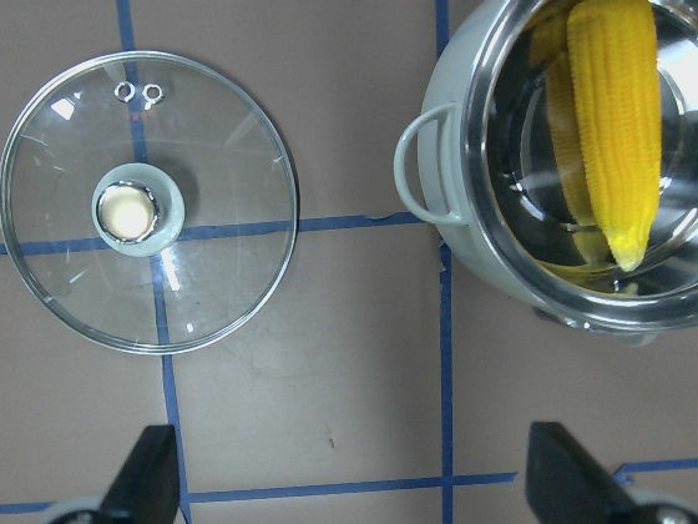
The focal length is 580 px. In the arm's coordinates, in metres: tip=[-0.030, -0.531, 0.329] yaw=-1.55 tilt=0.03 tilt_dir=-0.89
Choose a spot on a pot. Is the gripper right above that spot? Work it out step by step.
Pot: at (471, 131)
Going straight down, the gripper lands at: (323, 270)
Offset right in the picture ≈ 0.083 m
Offset up in the picture ≈ 0.096 m
Picture right, in the arm's axes = (cos(yaw), sin(yaw)) = (cos(-1.55), sin(-1.55)) = (0.021, -1.000)
Picture up, in the arm's axes = (-sin(yaw), cos(yaw)) = (1.000, 0.021)
Move = offset right × picture right + offset up × picture up = 0.083 × (0.021, -1.000) + 0.096 × (1.000, 0.021) = (0.098, -0.081) m
Target = tip + move = (-0.030, -0.531) + (0.098, -0.081) = (0.068, -0.612) m
Length of the move = √(0.098² + (-0.081)²) = 0.127 m
Lined up (within 0.02 m)? 0.127 ≥ 0.02, so no
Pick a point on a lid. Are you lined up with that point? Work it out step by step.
Lid: at (147, 196)
Going straight down, the gripper lands at: (323, 270)
Offset right in the picture ≈ -0.123 m
Offset up in the picture ≈ 0.064 m
Picture right, in the arm's axes = (cos(yaw), sin(yaw)) = (cos(-1.55), sin(-1.55)) = (0.021, -1.000)
Picture up, in the arm's axes = (-sin(yaw), cos(yaw)) = (1.000, 0.021)
Move = offset right × picture right + offset up × picture up = -0.123 × (0.021, -1.000) + 0.064 × (1.000, 0.021) = (0.061, 0.124) m
Target = tip + move = (-0.030, -0.531) + (0.061, 0.124) = (0.031, -0.407) m
Length of the move = √(0.061² + 0.124²) = 0.138 m
Lined up (within 0.02 m)? 0.138 ≥ 0.02, so no
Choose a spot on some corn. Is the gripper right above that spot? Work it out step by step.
Corn: at (611, 31)
Going straight down, the gripper lands at: (323, 270)
Offset right in the picture ≈ 0.176 m
Offset up in the picture ≈ 0.157 m
Picture right, in the arm's axes = (cos(yaw), sin(yaw)) = (cos(-1.55), sin(-1.55)) = (0.021, -1.000)
Picture up, in the arm's axes = (-sin(yaw), cos(yaw)) = (1.000, 0.021)
Move = offset right × picture right + offset up × picture up = 0.176 × (0.021, -1.000) + 0.157 × (1.000, 0.021) = (0.161, -0.173) m
Target = tip + move = (-0.030, -0.531) + (0.161, -0.173) = (0.131, -0.704) m
Length of the move = √(0.161² + (-0.173)²) = 0.236 m
Lined up (within 0.02 m)? 0.236 ≥ 0.02, so no
